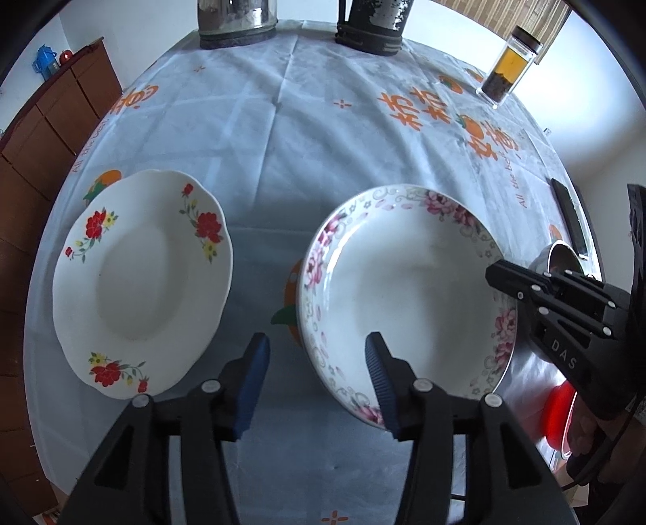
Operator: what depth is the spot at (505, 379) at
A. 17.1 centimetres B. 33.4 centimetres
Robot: A. 17.1 centimetres
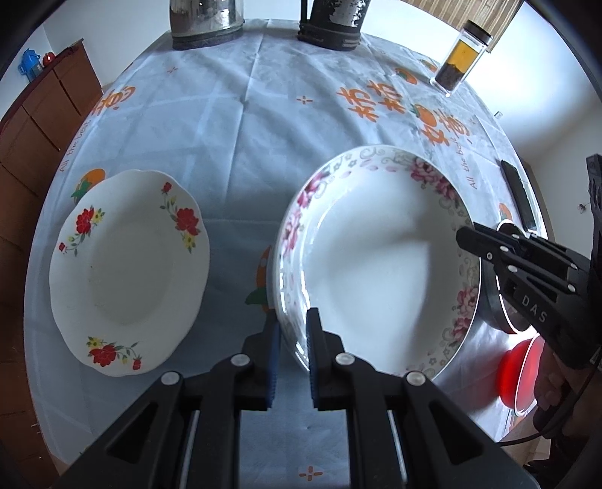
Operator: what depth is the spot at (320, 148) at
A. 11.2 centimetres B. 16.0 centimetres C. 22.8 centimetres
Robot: C. 22.8 centimetres
